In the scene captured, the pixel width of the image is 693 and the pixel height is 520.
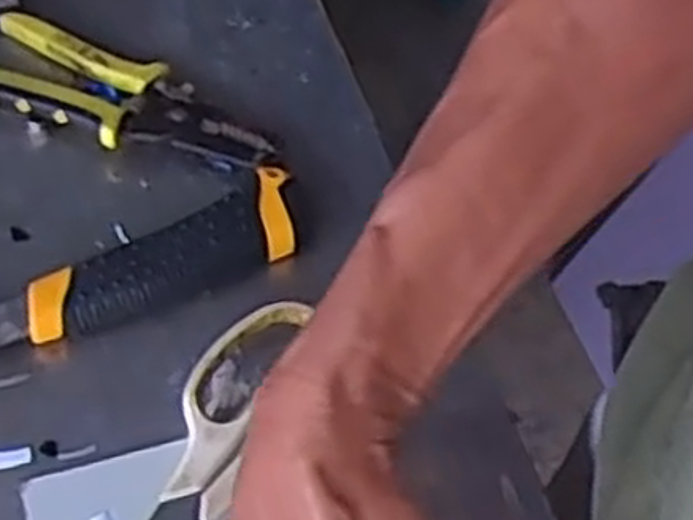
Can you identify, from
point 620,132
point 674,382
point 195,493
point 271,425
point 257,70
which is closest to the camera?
point 271,425

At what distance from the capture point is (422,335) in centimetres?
32.9

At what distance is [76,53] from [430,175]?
0.309 m

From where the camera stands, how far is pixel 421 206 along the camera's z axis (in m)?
0.330

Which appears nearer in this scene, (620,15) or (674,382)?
(620,15)

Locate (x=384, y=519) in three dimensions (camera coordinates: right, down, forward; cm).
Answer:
(1.0, 6.7, 30.4)

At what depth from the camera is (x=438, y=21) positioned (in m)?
1.728

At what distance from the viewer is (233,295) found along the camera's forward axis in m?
0.531

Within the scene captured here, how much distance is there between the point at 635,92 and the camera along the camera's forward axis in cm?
34.9

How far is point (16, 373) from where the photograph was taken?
50.0 cm

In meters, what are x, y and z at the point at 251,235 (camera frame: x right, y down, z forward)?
(-0.042, -0.011, 0.528)

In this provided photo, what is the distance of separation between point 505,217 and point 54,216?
276mm

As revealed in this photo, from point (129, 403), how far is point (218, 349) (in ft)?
0.146

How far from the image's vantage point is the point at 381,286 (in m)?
0.322

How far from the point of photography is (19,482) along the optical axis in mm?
469

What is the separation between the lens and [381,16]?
1.656m

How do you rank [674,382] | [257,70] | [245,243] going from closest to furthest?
[674,382] < [245,243] < [257,70]

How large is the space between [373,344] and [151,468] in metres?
0.186

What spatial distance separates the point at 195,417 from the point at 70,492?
0.057 meters

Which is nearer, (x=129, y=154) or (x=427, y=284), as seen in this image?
(x=427, y=284)

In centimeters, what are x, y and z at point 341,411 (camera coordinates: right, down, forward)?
(-0.1, 4.0, 31.1)

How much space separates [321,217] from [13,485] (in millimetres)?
181

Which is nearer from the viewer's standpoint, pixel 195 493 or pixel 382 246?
pixel 382 246
